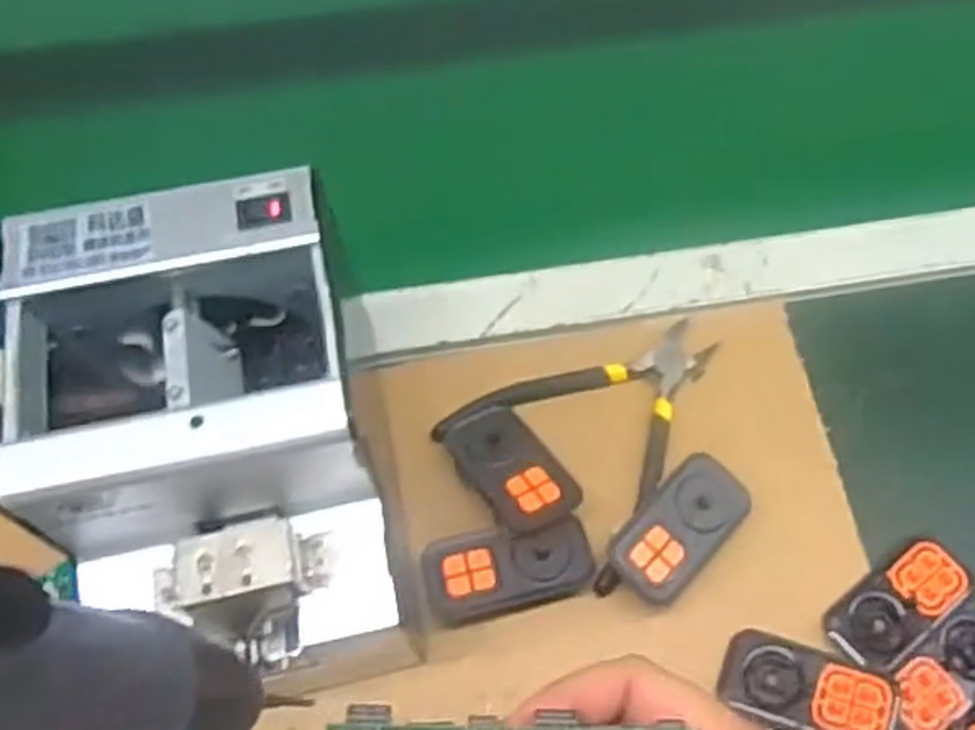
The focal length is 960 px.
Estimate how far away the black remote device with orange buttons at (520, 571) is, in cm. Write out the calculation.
Opposite edges: (424, 589), (591, 552)
Physical size ≈ 8.0 cm
Apparent size = √((591 − 424)² + (589 − 552)²) = 171 px
Depth = focal length × physical size / apparent size = 960 × 8.0 / 171 = 44.9 cm
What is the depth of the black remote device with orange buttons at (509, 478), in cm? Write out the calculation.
Opposite edges: (468, 418), (555, 523)
Physical size ≈ 6.6 cm
Apparent size = √((555 − 468)² + (523 − 418)²) = 136 px
Depth = focal length × physical size / apparent size = 960 × 6.6 / 136 = 46.6 cm
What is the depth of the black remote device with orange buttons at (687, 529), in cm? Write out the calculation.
Opposite edges: (730, 470), (628, 589)
Physical size ≈ 7.4 cm
Apparent size = √((730 − 628)² + (589 − 470)²) = 157 px
Depth = focal length × physical size / apparent size = 960 × 7.4 / 157 = 45.2 cm
